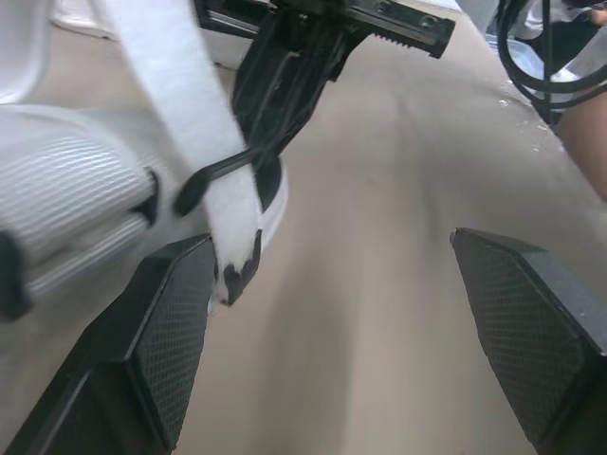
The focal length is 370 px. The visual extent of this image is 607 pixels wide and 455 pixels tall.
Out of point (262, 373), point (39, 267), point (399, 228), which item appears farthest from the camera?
point (399, 228)

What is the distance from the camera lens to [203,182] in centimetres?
8.4

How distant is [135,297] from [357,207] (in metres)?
0.129

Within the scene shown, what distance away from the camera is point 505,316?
7.5 cm

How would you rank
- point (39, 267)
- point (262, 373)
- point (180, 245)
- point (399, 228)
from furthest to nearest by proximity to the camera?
point (399, 228) > point (262, 373) > point (180, 245) > point (39, 267)

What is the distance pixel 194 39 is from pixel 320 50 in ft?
0.258

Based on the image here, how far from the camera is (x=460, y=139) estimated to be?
249mm

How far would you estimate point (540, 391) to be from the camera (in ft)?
0.213

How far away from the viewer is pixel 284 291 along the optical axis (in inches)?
5.48

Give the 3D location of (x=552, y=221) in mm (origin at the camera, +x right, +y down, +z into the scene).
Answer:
(128, -2, 195)

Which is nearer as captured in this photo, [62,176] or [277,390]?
[62,176]

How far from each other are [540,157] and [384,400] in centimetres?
20.9

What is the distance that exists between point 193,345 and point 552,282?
0.070m

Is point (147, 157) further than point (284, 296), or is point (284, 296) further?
point (284, 296)

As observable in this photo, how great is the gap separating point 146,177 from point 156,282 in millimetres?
20

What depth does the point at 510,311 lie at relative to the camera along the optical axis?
7.3 cm

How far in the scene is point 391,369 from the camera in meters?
0.122

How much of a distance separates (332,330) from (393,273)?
3.9cm

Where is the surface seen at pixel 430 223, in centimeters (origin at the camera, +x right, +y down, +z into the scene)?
(5.9, -0.1, 18.0)

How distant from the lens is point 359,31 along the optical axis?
15.2 centimetres

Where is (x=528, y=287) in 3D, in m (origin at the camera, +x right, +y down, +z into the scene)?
(0.041, 0.011, 0.068)

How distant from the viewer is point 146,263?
75 mm

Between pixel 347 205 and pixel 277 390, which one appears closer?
pixel 277 390
